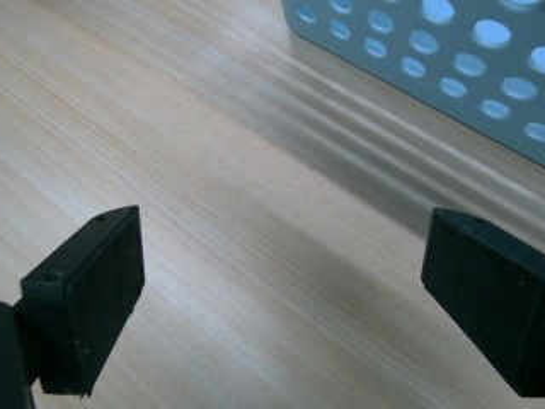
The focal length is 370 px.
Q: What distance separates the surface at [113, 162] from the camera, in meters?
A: Around 0.167 m
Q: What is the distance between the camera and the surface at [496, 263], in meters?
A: Around 0.074 m
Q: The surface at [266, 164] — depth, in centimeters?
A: Around 15.7 cm
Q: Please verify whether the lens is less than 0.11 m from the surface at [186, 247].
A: No
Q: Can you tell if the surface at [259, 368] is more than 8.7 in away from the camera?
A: No
